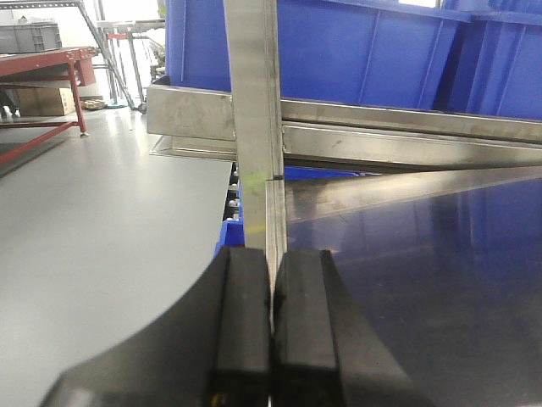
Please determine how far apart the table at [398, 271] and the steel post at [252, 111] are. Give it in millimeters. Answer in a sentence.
The steel post at [252, 111] lies at a distance from the table at [398, 271] of about 278 mm.
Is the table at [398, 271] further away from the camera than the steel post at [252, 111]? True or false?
False
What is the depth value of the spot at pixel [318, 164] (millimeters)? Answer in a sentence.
The spot at pixel [318, 164] appears at a camera distance of 587 mm.
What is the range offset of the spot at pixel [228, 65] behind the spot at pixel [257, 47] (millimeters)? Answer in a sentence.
The camera's distance to the spot at pixel [228, 65] is greater than its distance to the spot at pixel [257, 47] by 125 mm.
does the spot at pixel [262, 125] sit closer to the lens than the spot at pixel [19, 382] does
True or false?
True
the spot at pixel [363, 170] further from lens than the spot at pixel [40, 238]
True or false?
False
